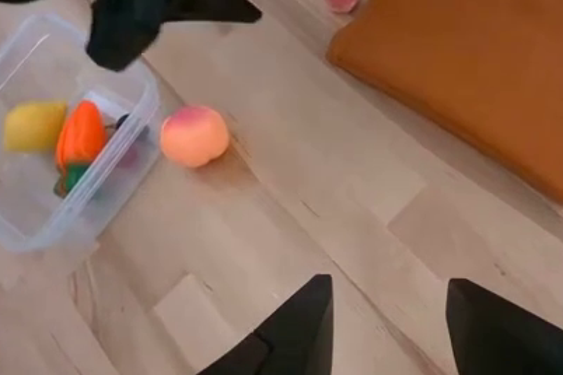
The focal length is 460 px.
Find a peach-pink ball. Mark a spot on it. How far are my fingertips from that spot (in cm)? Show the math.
Where the fingertips would meet: at (386, 297), depth ≈ 10.9 cm
Peach-pink ball: at (195, 139), depth ≈ 35.5 cm
Forward = object depth − fingertip depth = 35.5 − 10.9 = 24.6 cm
Right of the fingertips ≈ -12.5 cm
Down from the fingertips ≈ -8.2 cm
Straight-line distance = √(forward² + right² + down²) = √(24.6² + (-12.5)² + (-8.2)²) = 28.8 cm
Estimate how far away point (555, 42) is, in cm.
35.7
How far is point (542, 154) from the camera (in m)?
0.33
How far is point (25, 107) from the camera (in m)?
0.40
